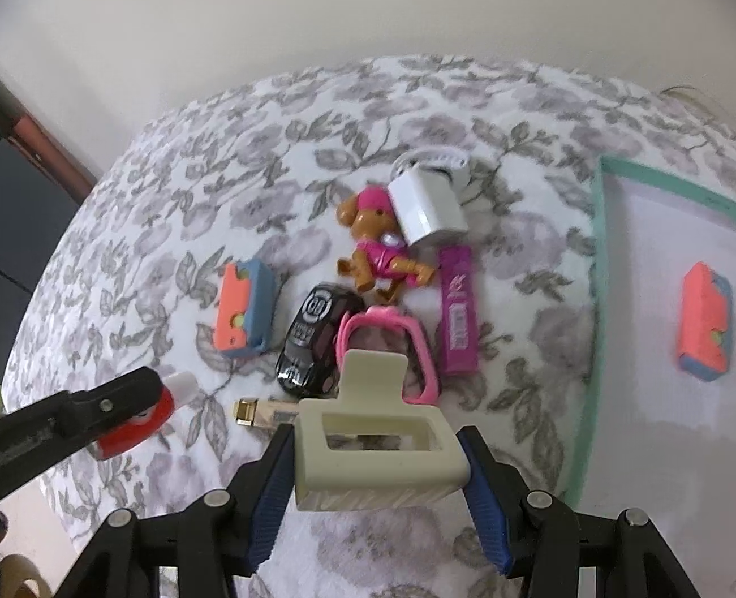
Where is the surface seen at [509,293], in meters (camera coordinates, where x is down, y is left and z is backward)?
(-0.005, -0.086, -0.199)

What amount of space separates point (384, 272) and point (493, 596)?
0.20m

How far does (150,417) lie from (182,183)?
357mm

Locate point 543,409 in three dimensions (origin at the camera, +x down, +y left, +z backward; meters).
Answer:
(0.057, -0.094, -0.162)

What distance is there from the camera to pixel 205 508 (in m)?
0.07

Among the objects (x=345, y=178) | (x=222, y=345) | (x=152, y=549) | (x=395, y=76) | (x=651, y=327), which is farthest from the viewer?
(x=395, y=76)

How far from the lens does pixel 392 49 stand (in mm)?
414

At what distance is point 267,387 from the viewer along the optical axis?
21.5 centimetres

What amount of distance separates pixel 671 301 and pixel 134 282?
1.567 feet

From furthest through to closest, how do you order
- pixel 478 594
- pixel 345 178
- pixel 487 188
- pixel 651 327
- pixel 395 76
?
pixel 395 76 > pixel 345 178 > pixel 487 188 > pixel 651 327 > pixel 478 594

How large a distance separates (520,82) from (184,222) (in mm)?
395

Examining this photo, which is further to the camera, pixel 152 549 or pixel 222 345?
pixel 222 345

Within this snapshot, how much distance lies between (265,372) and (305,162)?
206mm

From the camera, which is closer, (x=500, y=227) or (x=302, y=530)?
(x=302, y=530)

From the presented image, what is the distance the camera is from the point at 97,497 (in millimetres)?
211

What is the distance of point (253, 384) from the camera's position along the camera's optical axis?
21.9 centimetres

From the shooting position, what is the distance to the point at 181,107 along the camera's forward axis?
0.58 meters

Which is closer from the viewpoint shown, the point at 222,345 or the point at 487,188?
the point at 222,345

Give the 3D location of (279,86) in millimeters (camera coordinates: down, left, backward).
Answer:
(-324, 132, -445)

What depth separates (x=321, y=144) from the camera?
326 mm

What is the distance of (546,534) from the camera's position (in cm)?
5.6

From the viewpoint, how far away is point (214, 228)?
314 millimetres

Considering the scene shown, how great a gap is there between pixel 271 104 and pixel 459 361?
427 mm
